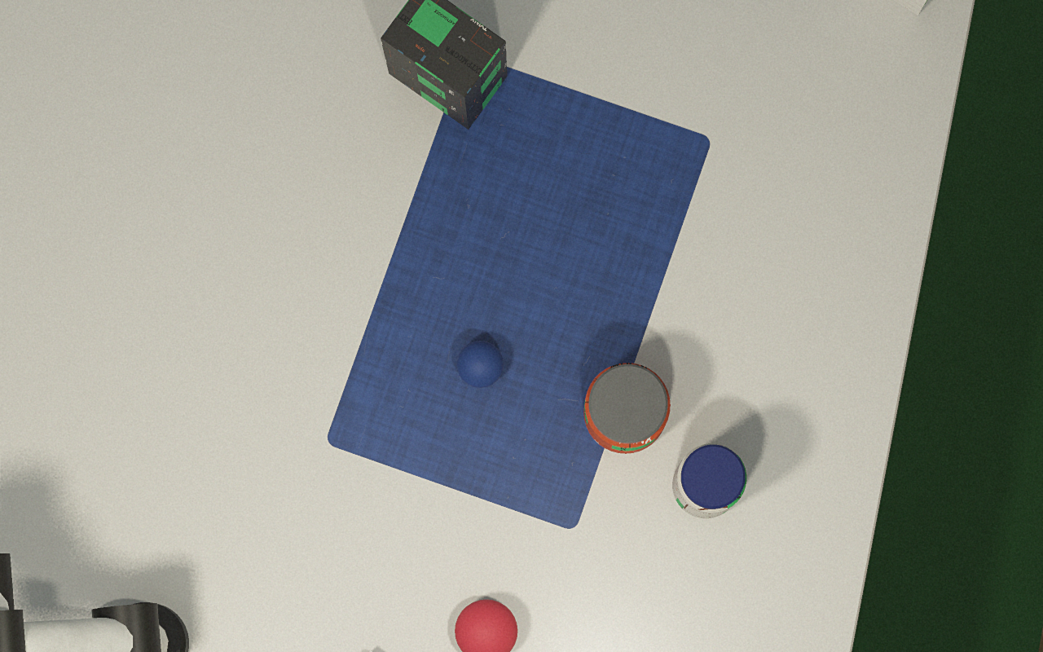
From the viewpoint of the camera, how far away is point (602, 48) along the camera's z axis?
2834 mm

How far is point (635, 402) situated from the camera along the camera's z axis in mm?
2700

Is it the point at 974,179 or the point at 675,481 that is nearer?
the point at 675,481

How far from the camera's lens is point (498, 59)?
8.869 feet

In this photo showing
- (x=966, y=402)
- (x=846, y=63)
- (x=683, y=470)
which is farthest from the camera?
(x=966, y=402)

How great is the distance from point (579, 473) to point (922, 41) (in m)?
0.512

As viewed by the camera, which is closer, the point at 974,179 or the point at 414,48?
the point at 414,48

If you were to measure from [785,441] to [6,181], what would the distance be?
754mm

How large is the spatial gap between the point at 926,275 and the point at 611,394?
0.859 meters

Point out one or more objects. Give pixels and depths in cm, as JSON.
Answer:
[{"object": "ball", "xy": [480, 364], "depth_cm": 275.7}, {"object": "box", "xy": [446, 57], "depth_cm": 267.1}]

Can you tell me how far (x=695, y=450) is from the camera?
2.664 m

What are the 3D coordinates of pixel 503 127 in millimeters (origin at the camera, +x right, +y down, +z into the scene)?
(-17, -183, 2825)

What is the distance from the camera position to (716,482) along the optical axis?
2659 millimetres

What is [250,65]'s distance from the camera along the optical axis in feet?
9.297

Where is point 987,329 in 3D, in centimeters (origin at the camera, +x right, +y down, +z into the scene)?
(52.6, 0.4, 345.5)

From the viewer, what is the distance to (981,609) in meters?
3.419

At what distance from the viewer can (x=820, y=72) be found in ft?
9.287

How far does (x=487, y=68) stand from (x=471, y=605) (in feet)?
1.570
